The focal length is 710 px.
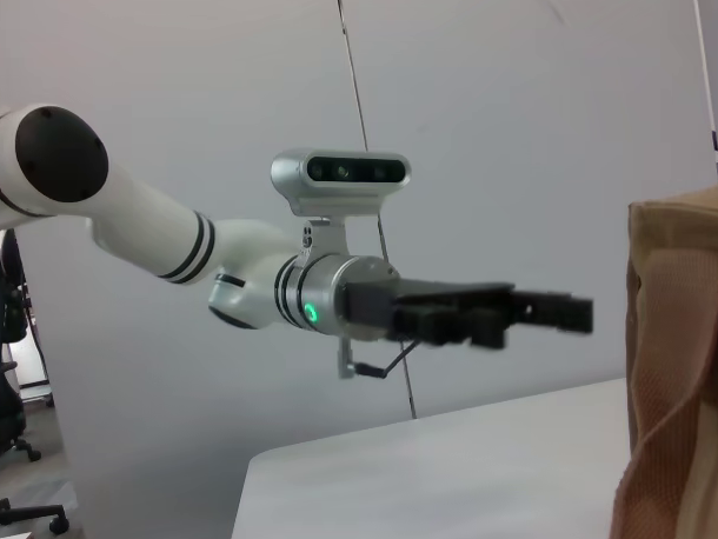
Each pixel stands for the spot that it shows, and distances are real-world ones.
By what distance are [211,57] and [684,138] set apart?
0.546 metres

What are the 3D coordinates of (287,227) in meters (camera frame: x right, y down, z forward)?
(-0.079, -0.047, 0.794)

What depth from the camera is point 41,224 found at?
2.521 feet

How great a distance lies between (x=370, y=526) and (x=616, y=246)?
46.7cm

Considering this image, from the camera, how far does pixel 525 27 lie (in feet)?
2.642

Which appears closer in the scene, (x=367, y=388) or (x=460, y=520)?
(x=460, y=520)

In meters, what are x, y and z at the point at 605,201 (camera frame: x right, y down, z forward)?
(0.287, -0.079, 0.832)

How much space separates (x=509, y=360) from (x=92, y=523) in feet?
1.647

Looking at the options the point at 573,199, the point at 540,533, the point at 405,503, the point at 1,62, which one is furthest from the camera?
the point at 573,199

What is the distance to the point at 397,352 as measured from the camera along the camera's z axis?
2.657 ft

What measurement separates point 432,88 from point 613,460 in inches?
17.17

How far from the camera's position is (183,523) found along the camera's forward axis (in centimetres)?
80.1

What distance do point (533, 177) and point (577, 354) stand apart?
214 mm

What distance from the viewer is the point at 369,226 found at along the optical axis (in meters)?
0.805

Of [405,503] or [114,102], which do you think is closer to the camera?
[405,503]

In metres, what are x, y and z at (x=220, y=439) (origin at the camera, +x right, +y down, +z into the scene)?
(-0.154, 0.190, 0.799)

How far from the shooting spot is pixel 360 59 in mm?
789

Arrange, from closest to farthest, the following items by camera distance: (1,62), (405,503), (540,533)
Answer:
(540,533), (405,503), (1,62)

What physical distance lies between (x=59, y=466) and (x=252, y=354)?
11.974 ft

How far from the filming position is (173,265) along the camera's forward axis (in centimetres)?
50.3

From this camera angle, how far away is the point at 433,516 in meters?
0.548

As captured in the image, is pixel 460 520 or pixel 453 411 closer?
pixel 460 520

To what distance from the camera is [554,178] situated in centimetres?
82.4
